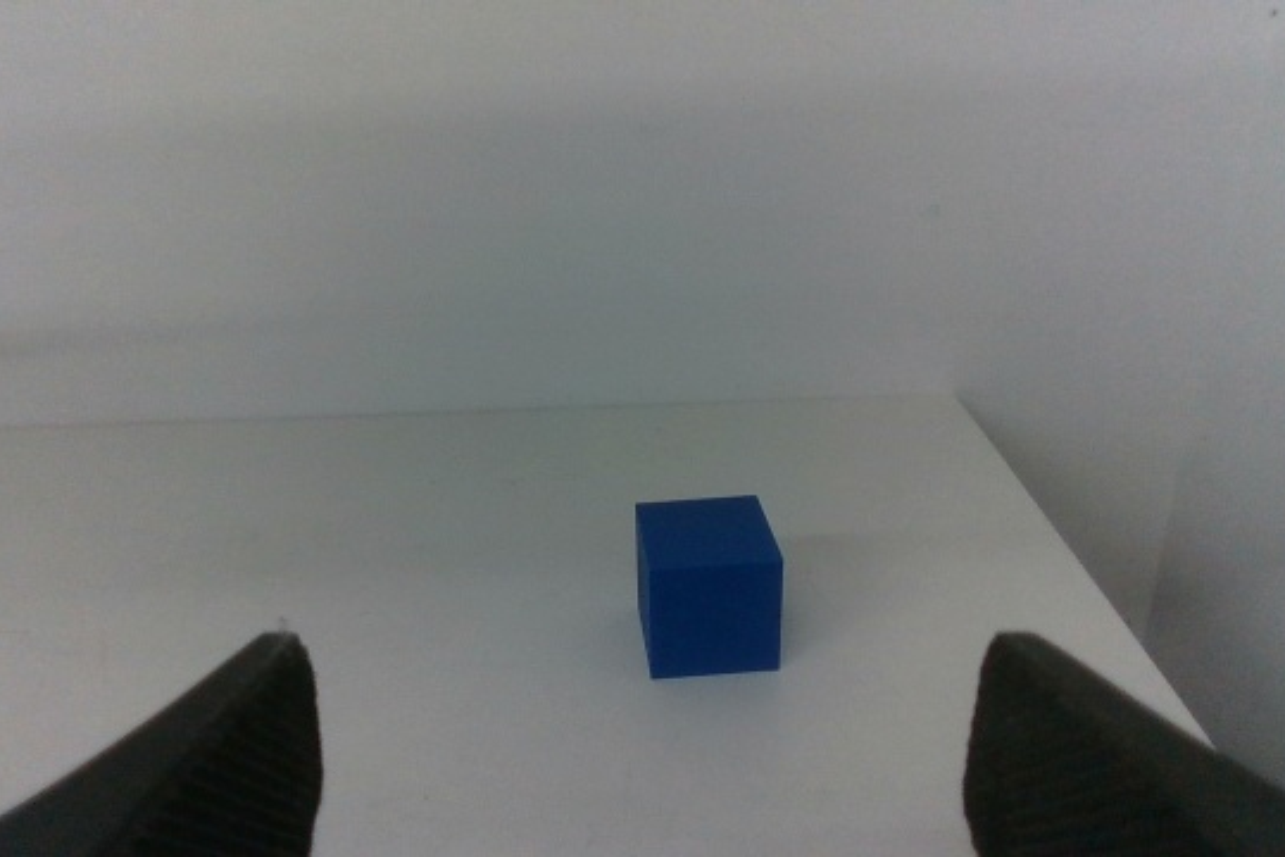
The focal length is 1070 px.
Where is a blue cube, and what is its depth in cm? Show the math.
Position in the image: (707, 584)
Edges: (705, 501), (717, 674)
Size in pixels = √((717 - 705)² + (674 - 501)²) = 173 px
True size ≈ 6.7 cm
Depth = focal length × true size / size in pixels = 1070 × 6.7 / 173 = 41.4 cm
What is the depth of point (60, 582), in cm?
49.4
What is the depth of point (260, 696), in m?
0.100
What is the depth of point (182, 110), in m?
0.592
